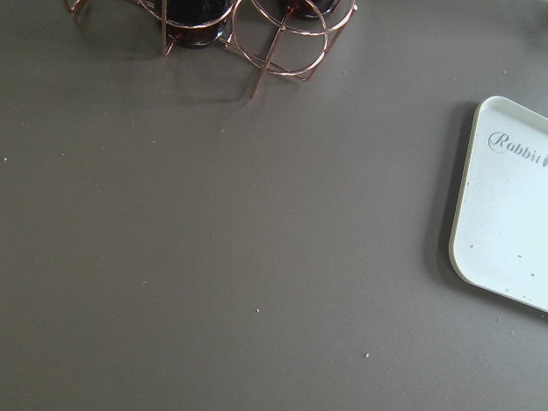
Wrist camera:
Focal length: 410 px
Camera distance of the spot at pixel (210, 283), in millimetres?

approximately 355 mm

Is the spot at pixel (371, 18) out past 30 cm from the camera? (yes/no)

yes

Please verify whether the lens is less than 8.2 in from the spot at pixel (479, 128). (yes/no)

no

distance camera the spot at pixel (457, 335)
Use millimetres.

approximately 407 mm

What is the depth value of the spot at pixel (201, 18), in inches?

approximately 13.4 in

